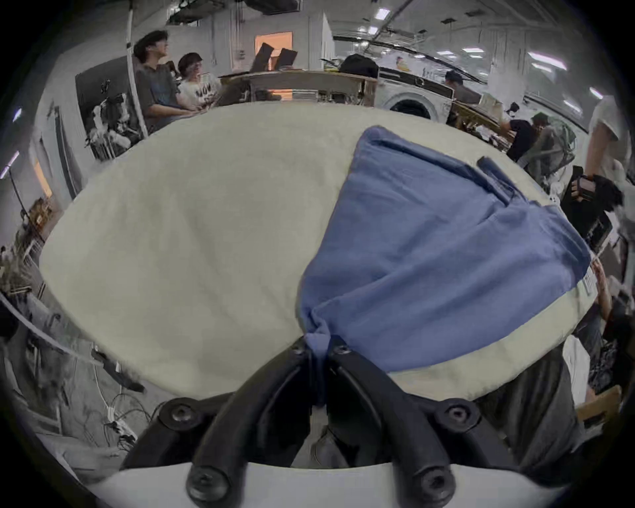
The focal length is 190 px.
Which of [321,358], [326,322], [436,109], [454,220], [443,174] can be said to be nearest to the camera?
[321,358]

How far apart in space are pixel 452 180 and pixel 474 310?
19.5cm

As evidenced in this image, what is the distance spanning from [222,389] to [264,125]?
0.43m

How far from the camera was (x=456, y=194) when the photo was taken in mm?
201

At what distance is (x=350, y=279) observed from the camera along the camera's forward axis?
0.459ft

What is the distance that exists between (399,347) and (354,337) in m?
0.04

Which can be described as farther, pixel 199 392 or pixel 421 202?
pixel 421 202

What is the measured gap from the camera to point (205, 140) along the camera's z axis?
0.938 ft

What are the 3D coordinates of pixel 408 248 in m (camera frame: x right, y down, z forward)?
(0.080, -0.005, 0.154)

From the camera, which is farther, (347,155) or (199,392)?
(347,155)

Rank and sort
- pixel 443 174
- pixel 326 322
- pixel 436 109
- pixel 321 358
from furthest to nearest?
1. pixel 436 109
2. pixel 443 174
3. pixel 326 322
4. pixel 321 358

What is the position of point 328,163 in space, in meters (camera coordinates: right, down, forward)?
(0.014, -0.118, 0.226)

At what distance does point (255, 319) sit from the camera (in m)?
0.13

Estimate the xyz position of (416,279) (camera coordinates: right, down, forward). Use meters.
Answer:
(0.081, 0.021, 0.141)

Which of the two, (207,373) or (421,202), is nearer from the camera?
(207,373)

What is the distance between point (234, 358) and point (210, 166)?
241 millimetres

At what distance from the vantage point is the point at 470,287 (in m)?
0.14

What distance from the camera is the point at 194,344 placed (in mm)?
121

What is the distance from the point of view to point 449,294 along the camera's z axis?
134 millimetres

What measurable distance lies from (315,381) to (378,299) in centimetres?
7.5

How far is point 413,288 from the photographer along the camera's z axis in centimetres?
13.9

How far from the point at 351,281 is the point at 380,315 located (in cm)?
3.3

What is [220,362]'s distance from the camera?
0.386ft
